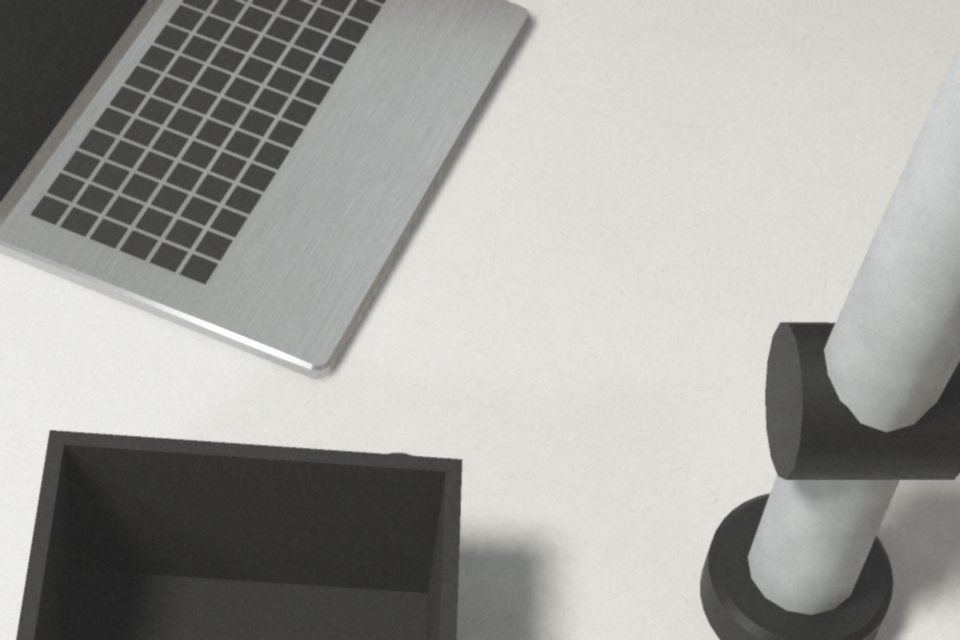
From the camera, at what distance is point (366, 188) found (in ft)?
4.569

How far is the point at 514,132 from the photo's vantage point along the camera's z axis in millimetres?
1445

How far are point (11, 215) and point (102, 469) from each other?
0.254 metres

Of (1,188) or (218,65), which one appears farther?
(218,65)

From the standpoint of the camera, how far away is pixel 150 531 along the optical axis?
47.29 inches

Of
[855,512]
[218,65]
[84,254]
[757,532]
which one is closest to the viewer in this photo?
[855,512]

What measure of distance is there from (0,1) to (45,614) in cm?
40.5

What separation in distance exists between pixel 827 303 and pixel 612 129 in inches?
6.90

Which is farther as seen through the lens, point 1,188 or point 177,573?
point 1,188

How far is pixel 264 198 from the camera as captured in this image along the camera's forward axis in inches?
54.37

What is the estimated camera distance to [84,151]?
139.0 cm

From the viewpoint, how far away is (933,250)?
3.146ft

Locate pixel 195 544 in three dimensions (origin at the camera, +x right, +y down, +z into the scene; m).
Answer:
(-0.145, 0.115, 1.210)

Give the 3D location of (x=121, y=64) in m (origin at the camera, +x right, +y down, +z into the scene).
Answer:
(-0.217, -0.154, 1.433)

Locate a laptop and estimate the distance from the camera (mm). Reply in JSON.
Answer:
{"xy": [237, 151], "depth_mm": 1399}

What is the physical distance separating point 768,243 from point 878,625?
27.7cm

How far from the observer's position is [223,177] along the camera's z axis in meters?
1.388

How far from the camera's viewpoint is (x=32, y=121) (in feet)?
4.502
